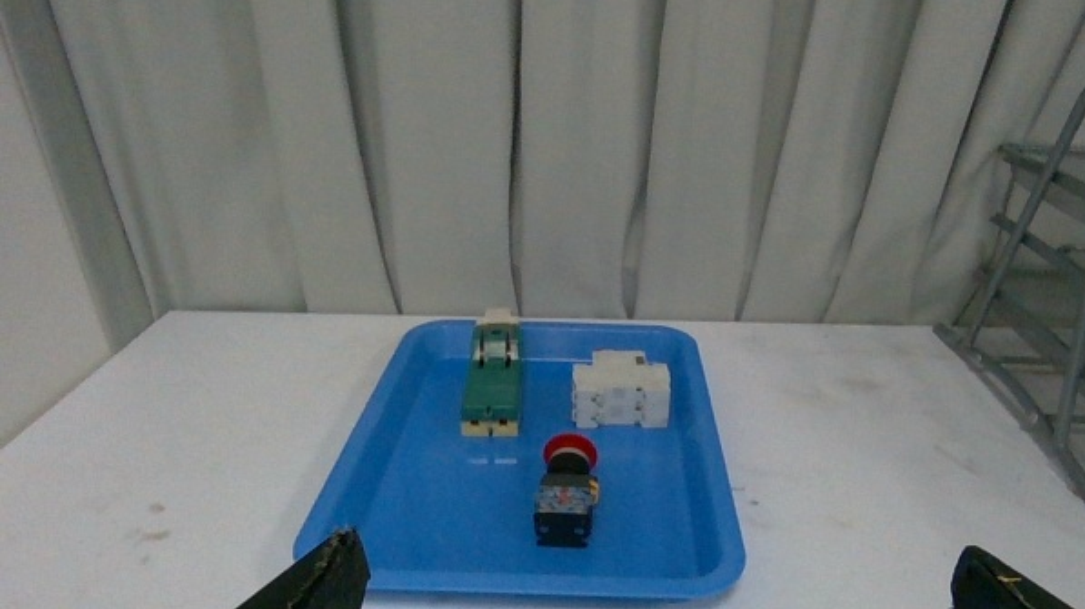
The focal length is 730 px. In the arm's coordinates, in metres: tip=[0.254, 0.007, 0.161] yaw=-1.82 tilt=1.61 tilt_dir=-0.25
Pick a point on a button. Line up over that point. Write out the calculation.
Button: pixel (566, 491)
Going straight down, the gripper lands: below the image
Gap right in the image ≈ -0.013 m
Gap up in the image ≈ 0.305 m
Image right, in the arm's axes = (cos(yaw), sin(yaw)) = (cos(-1.82), sin(-1.82)) = (-0.247, -0.969)
Image up, in the arm's axes = (-sin(yaw), cos(yaw)) = (0.969, -0.247)
Move = gap right · image right + gap up · image up = -0.013 · (-0.247, -0.969) + 0.305 · (0.969, -0.247) = (0.299, -0.063) m
New position = tip + move = (0.254, 0.007) + (0.299, -0.063) = (0.553, -0.056) m
Distance to move = √(0.299² + (-0.063)²) = 0.306 m
Lined up already (within 0.02 m)? 0.306 ≥ 0.02, so no
